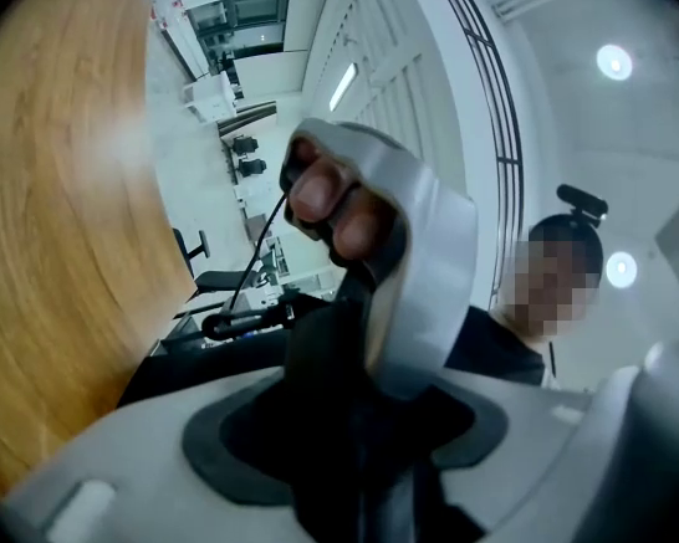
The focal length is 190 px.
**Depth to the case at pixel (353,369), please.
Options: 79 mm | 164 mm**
79 mm

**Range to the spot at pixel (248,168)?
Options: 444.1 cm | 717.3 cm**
444.1 cm

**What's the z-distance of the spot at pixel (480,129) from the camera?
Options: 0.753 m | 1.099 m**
1.099 m

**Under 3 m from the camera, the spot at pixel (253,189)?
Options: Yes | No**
No

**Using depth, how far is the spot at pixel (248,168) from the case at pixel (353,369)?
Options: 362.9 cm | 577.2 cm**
577.2 cm

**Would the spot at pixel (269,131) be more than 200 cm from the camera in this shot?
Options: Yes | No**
Yes

